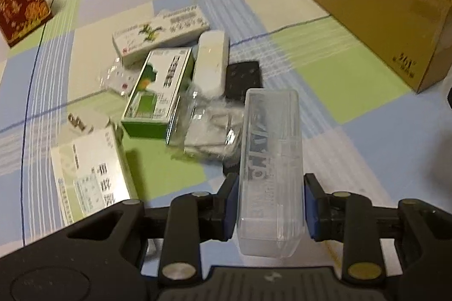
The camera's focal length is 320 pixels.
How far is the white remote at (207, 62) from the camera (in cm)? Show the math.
Real size ≈ 3.9 cm
Edges: (195, 61), (227, 65)
Size in the image = √((227 − 195)² + (65 − 61)²) = 32 px
Distance from the camera = focal length × real size / size in the image = 320 × 3.9 / 32 = 39.0 cm
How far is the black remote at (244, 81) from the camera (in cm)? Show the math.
Real size ≈ 4.2 cm
Edges: (225, 81), (262, 81)
Size in the image = 262 − 225 = 37 px
Distance from the camera = focal length × real size / size in the image = 320 × 4.2 / 37 = 36.3 cm
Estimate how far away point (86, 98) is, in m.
0.358
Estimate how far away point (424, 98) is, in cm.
35.1
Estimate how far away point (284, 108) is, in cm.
16.0
